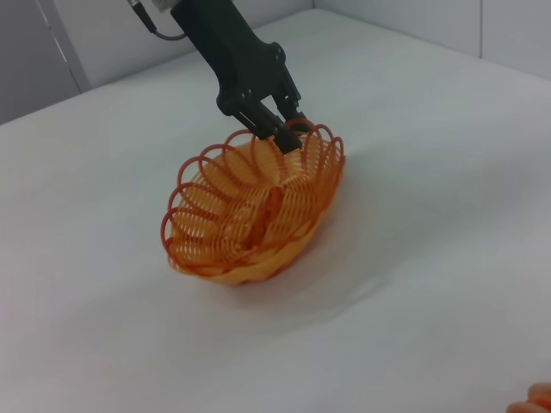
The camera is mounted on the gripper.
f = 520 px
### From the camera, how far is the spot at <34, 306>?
40.9cm.

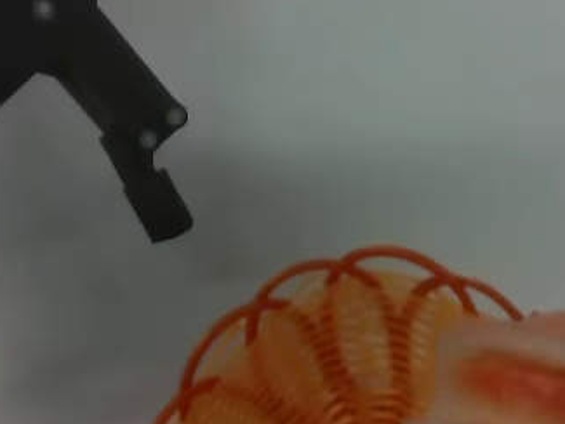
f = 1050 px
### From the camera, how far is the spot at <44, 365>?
32.9cm.

